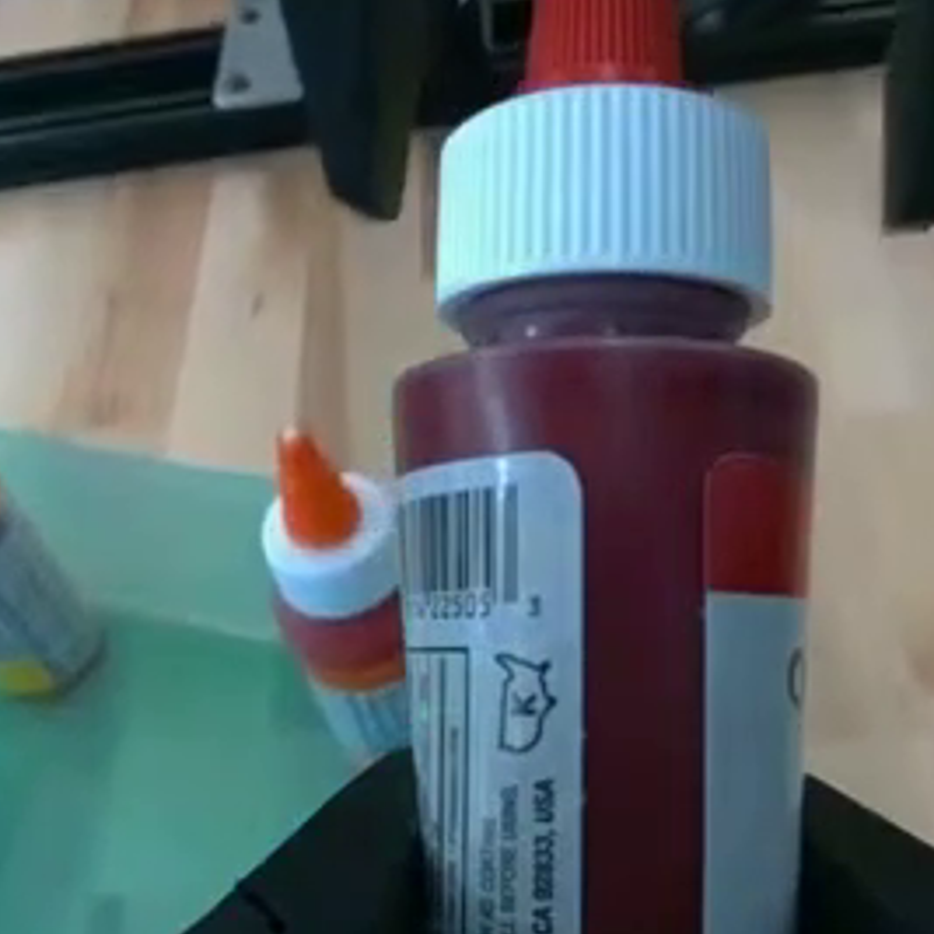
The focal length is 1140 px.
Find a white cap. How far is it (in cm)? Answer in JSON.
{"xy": [603, 173], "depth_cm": 8.1}
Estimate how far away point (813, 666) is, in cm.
30.5
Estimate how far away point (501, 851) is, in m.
0.080
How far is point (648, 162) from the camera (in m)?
0.081
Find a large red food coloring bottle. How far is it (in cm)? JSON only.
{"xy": [610, 435], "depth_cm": 7.8}
